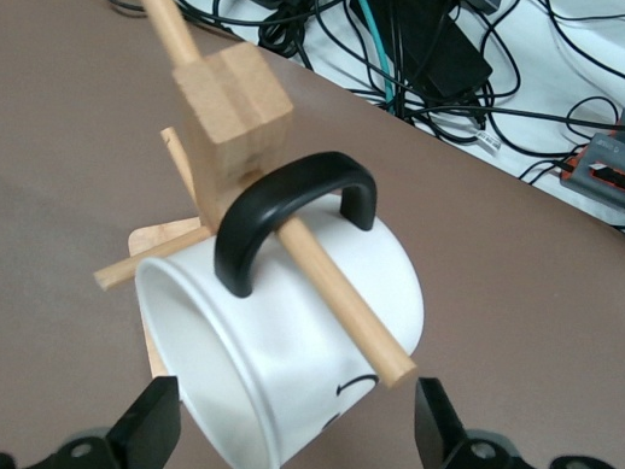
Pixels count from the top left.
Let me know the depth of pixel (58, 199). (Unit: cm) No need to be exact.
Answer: ~45cm
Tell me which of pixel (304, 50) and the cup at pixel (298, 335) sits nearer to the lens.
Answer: the cup at pixel (298, 335)
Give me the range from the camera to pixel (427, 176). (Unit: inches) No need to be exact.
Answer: ~21in
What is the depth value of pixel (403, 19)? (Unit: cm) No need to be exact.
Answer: ~54cm
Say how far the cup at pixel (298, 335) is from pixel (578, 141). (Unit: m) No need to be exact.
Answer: ~0.56m
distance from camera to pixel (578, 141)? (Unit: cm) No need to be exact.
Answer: ~58cm
